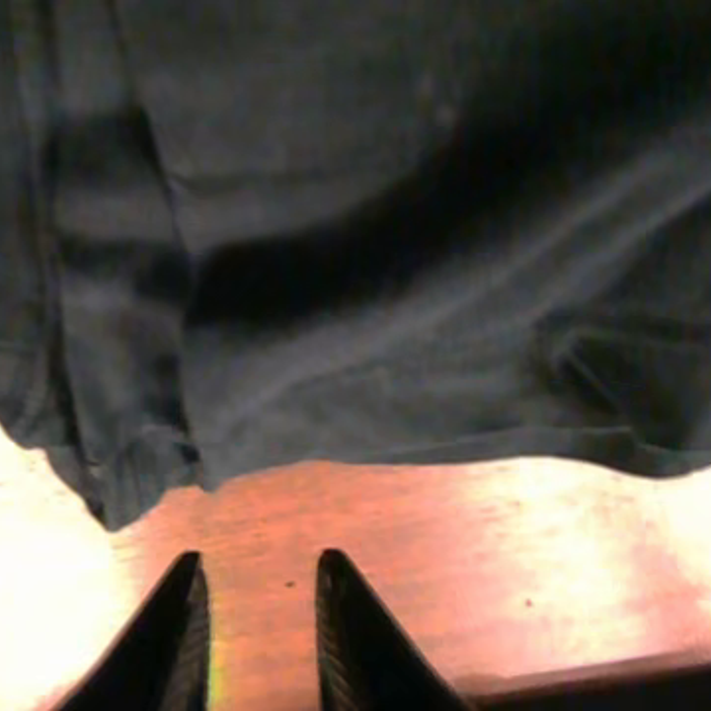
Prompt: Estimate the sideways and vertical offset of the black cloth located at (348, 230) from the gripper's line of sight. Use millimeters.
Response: Right: 16mm / up: 41mm.

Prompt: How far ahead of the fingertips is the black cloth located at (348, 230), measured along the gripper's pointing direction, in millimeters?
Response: Around 47mm.

